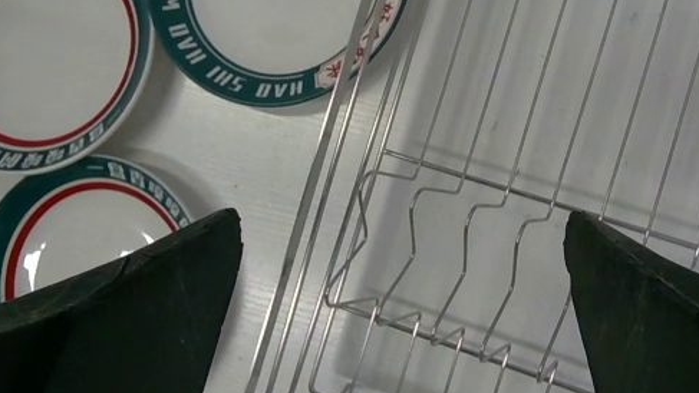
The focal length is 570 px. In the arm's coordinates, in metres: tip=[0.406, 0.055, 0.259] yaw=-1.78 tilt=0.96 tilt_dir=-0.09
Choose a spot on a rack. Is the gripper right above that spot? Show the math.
Rack: pixel (633, 48)
Where the gripper would land: (472, 206)
Offset right in the picture ≈ 0.106 m
Offset up in the picture ≈ 0.104 m
Picture right, in the arm's axes = (cos(yaw), sin(yaw)) = (cos(-1.78), sin(-1.78)) = (-0.208, -0.978)
Picture up, in the arm's axes = (-sin(yaw), cos(yaw)) = (0.978, -0.208)
Move = offset right * picture right + offset up * picture up = 0.106 * (-0.208, -0.978) + 0.104 * (0.978, -0.208) = (0.080, -0.125) m
Target = tip + move = (0.406, 0.055) + (0.080, -0.125) = (0.486, -0.070) m
Distance to move = sqrt(0.080^2 + (-0.125)^2) = 0.148 m
Lined up (within 0.02 m)? 0.148 >= 0.02, so no
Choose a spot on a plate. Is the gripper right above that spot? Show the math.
Plate: pixel (50, 23)
Where the gripper would land: (472, 206)
Offset right in the picture ≈ -0.334 m
Offset up in the picture ≈ 0.141 m
Picture right, in the arm's axes = (cos(yaw), sin(yaw)) = (cos(-1.78), sin(-1.78)) = (-0.208, -0.978)
Picture up, in the arm's axes = (-sin(yaw), cos(yaw)) = (0.978, -0.208)
Move = offset right * picture right + offset up * picture up = -0.334 * (-0.208, -0.978) + 0.141 * (0.978, -0.208) = (0.207, 0.297) m
Target = tip + move = (0.406, 0.055) + (0.207, 0.297) = (0.613, 0.352) m
Distance to move = sqrt(0.207^2 + 0.297^2) = 0.362 m
Lined up (within 0.02 m)? 0.362 >= 0.02, so no
